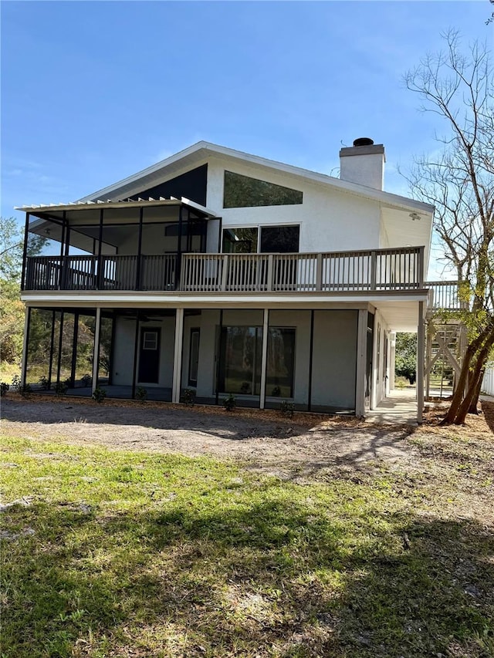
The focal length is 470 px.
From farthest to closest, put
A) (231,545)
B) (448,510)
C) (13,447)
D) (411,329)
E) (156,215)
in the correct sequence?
1. (411,329)
2. (156,215)
3. (13,447)
4. (448,510)
5. (231,545)

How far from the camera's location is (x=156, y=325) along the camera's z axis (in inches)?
696

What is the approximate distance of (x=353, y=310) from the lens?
13.2 meters

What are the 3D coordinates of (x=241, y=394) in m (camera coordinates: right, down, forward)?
(-0.18, 2.04, 14.61)

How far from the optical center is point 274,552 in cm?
402

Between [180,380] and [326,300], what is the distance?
490 cm

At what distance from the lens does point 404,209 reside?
42.0 feet

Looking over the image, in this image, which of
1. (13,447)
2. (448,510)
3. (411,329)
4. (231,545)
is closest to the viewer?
(231,545)

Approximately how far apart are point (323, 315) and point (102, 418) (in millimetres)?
6882

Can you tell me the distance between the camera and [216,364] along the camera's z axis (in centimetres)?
1500

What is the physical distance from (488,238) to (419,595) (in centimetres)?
1258

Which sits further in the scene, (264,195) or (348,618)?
(264,195)

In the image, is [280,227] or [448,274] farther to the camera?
[448,274]

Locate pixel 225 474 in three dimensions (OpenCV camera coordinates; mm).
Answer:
(-283, 1946, 6266)

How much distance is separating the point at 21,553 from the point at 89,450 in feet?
11.8

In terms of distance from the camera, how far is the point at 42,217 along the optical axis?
49.7 feet

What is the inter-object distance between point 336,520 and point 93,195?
14200 mm

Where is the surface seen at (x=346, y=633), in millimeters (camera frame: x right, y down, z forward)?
(624, 1904, 2934)

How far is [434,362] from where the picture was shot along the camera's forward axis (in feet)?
58.7

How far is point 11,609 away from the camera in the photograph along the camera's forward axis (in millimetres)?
3029

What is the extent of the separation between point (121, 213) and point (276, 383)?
7368mm

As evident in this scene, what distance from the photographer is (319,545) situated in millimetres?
4164

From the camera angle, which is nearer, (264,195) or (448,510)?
(448,510)
